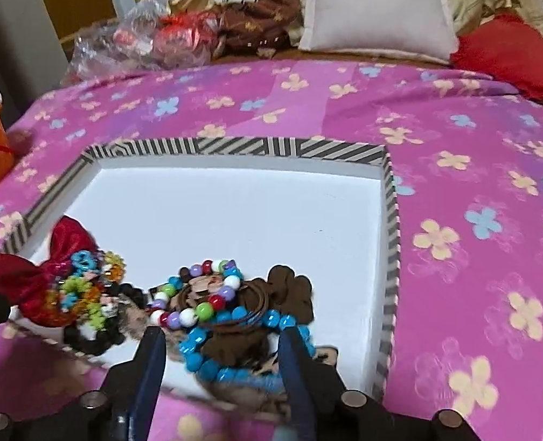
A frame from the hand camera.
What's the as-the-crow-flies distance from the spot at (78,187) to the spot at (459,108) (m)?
0.51 meters
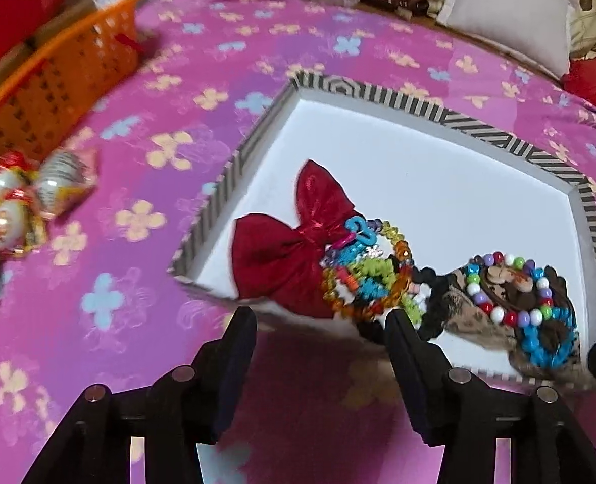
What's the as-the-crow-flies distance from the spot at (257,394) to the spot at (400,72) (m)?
0.40 meters
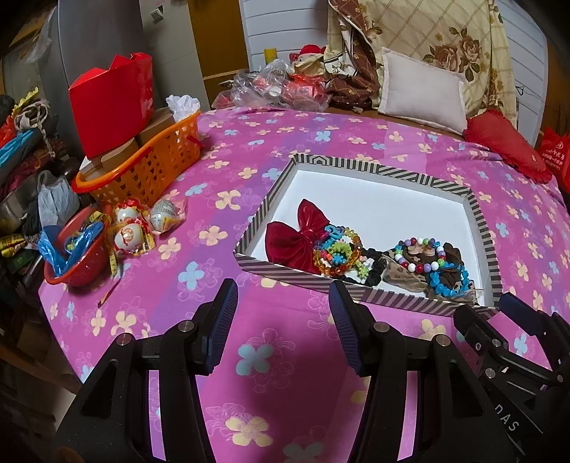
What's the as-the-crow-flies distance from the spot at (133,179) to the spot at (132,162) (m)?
0.04 meters
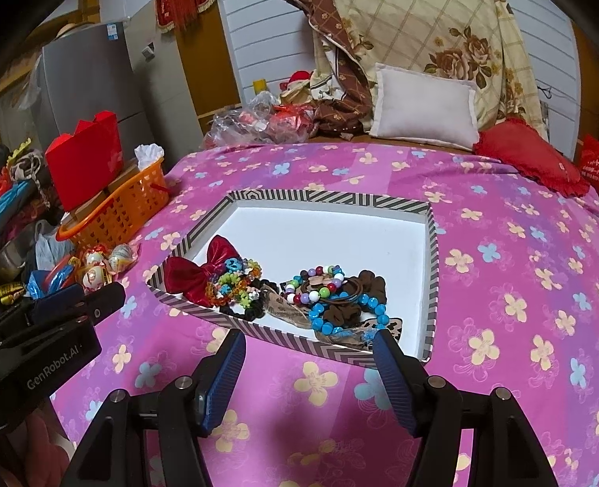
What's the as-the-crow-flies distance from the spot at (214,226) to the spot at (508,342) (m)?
0.43 meters
